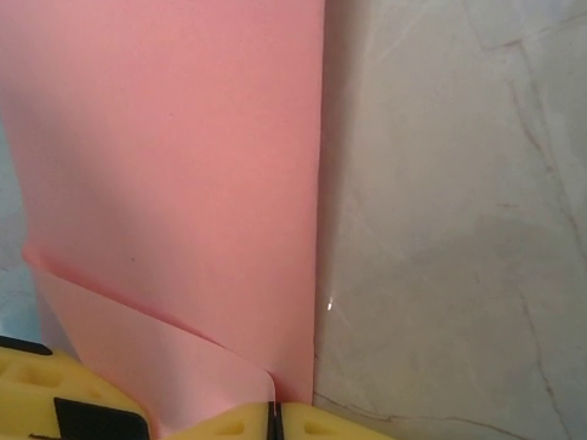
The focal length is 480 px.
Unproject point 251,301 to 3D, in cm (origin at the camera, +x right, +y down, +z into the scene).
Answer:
(-0.8, 1.5, 8.8)

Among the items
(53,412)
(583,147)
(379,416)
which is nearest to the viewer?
(583,147)

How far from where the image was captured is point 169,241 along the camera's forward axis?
0.097 meters

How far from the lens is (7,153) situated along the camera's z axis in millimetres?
128

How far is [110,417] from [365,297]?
7.0cm

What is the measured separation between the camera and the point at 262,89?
0.077 meters

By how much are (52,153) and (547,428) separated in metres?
0.115

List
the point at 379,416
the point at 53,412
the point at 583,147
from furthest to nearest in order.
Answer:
the point at 53,412
the point at 379,416
the point at 583,147

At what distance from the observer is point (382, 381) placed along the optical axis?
0.257ft

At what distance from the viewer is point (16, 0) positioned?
0.108 metres

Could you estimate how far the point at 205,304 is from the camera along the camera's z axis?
0.314 ft

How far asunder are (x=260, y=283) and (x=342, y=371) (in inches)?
0.84

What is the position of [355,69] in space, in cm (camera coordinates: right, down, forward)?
(0.9, -2.1, 7.0)

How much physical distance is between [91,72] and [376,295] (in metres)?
0.074

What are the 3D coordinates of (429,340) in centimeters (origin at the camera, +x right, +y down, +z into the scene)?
(2.1, 1.8, 7.2)

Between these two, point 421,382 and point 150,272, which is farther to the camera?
point 150,272

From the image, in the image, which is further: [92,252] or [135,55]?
[92,252]

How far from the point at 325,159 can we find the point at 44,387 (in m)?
0.085

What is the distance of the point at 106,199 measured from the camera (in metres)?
0.106

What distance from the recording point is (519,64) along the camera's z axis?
0.193 ft

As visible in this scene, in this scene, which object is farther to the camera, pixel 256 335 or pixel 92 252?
pixel 92 252

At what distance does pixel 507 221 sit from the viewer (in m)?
0.063

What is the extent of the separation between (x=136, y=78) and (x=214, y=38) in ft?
0.070
